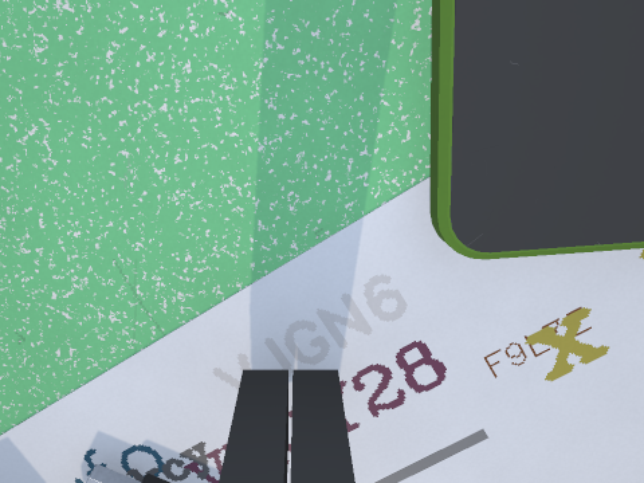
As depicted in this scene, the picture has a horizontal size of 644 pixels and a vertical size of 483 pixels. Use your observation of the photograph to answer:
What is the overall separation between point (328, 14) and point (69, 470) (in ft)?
0.40

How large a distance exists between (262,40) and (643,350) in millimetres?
109

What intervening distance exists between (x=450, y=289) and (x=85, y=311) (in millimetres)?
82

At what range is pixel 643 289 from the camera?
10.2 centimetres

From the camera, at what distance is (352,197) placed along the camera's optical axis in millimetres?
93

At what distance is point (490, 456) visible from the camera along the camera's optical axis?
113 mm

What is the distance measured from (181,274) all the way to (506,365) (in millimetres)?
77

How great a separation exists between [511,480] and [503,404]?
23 mm

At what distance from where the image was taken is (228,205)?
91 millimetres

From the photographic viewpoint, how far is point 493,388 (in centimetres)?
10.7

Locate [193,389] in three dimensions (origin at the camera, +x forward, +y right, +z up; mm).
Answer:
(103, -30, -35)

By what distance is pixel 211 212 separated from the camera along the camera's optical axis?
9.2 centimetres

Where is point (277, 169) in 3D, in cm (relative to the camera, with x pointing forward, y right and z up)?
(9.0, -0.9, 1.5)

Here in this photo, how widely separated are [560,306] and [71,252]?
0.355ft

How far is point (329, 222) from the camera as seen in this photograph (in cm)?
9.4

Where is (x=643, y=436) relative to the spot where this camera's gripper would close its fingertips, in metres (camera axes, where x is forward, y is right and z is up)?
(0.017, 0.086, -0.013)

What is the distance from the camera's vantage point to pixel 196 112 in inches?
3.38

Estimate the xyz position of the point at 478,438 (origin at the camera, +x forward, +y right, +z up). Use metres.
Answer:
(0.111, 0.038, -0.048)

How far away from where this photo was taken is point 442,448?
0.11m
